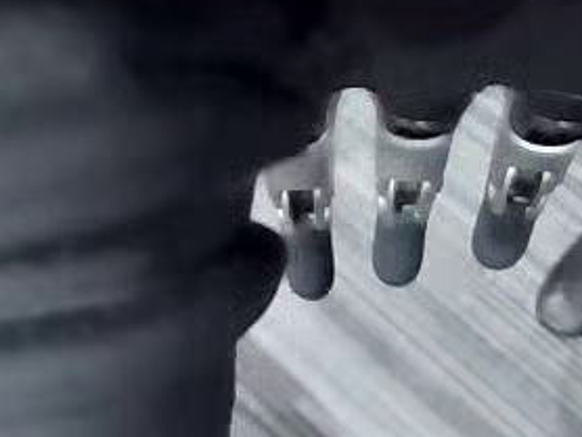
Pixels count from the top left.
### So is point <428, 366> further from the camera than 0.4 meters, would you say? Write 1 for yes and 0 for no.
1

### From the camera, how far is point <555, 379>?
55.4 centimeters

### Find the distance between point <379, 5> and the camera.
6.6 centimeters

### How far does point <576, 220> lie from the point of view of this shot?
56.2 centimeters

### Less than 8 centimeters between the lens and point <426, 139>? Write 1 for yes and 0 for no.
0

